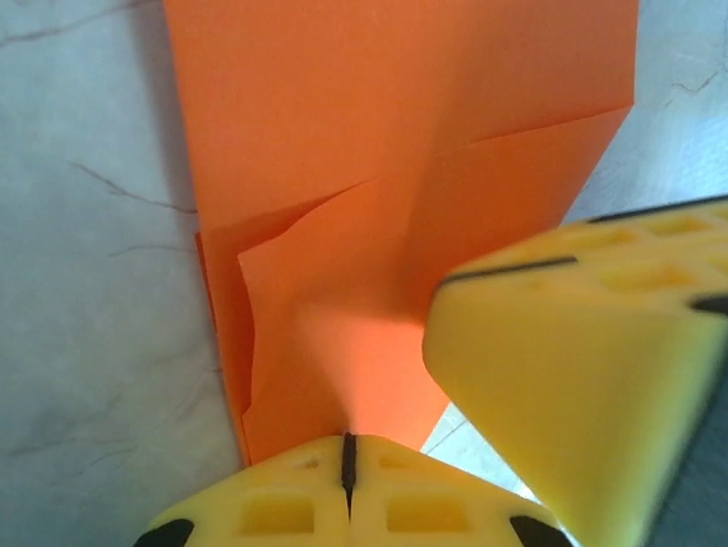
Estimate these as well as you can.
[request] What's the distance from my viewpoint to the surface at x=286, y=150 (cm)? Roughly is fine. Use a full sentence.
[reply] The surface at x=286, y=150 lies at roughly 6 centimeters from the camera.
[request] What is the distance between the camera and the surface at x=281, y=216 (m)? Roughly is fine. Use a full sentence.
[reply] The surface at x=281, y=216 lies at roughly 0.07 meters from the camera.
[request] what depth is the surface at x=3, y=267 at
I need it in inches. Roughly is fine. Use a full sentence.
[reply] From the viewpoint of this photo, the surface at x=3, y=267 is 2 inches away.
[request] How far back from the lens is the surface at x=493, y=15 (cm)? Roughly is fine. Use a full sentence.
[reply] The surface at x=493, y=15 sits 8 centimeters from the camera.
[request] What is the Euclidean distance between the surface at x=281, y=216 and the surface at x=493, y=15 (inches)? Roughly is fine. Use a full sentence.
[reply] The straight-line distance between the surface at x=281, y=216 and the surface at x=493, y=15 is 2 inches.
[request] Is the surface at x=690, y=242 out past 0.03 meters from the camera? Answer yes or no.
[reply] Yes.
